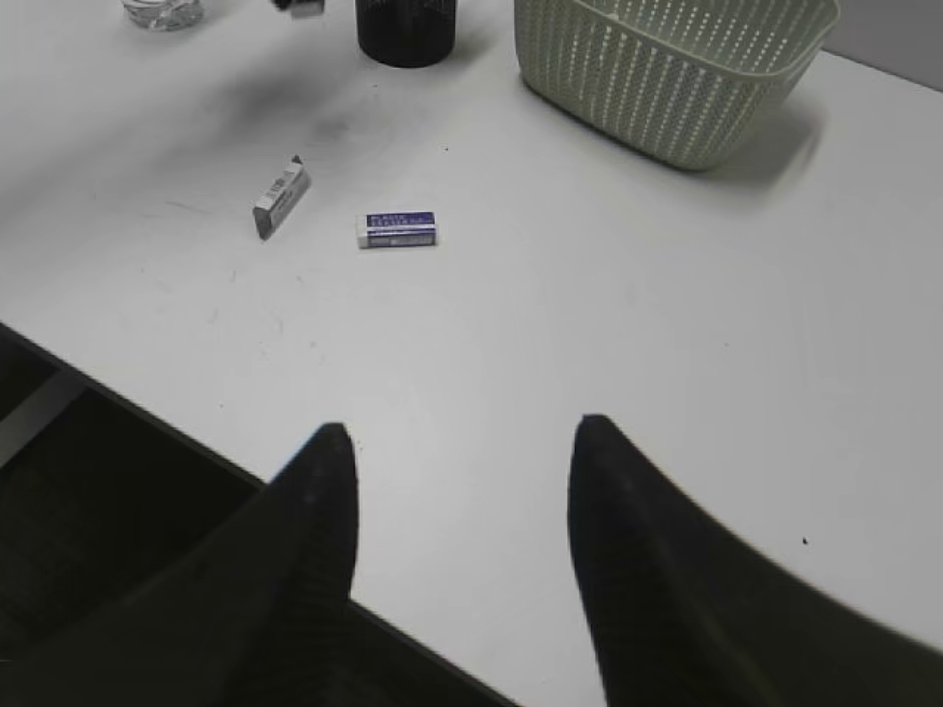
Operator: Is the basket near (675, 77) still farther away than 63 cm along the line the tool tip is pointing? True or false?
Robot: false
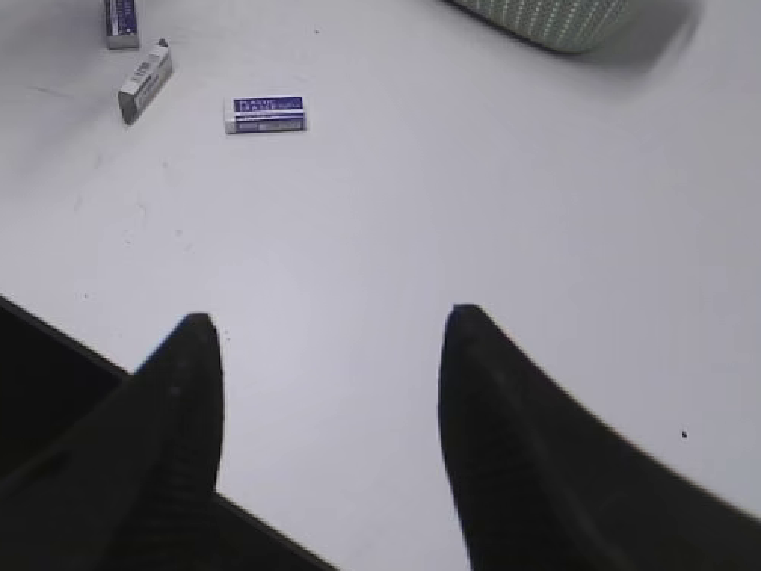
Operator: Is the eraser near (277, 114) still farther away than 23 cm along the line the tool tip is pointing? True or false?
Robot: true
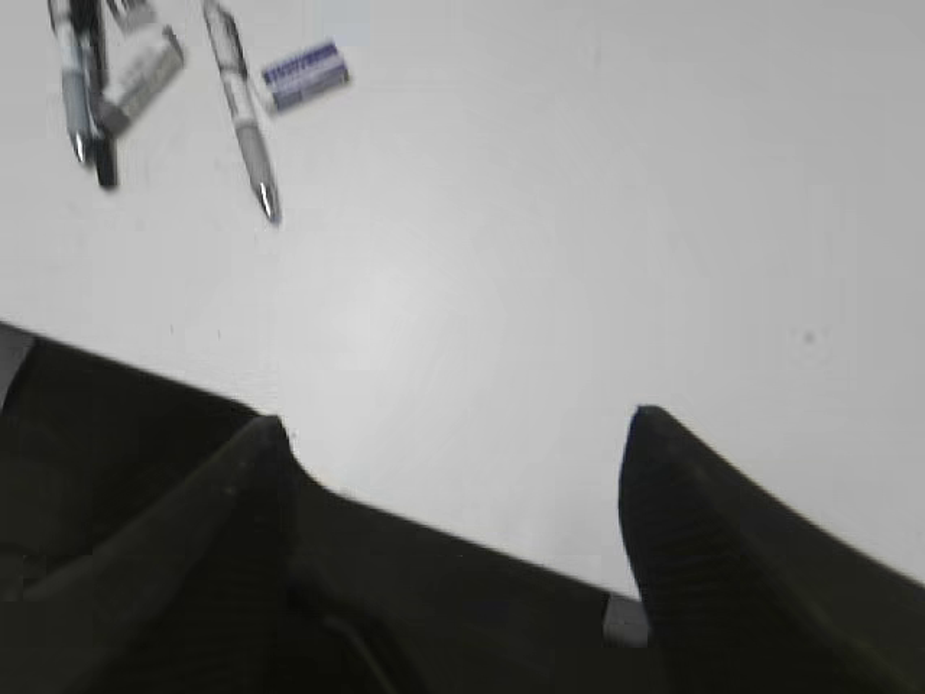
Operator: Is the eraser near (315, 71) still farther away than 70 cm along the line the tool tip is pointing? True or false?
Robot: false
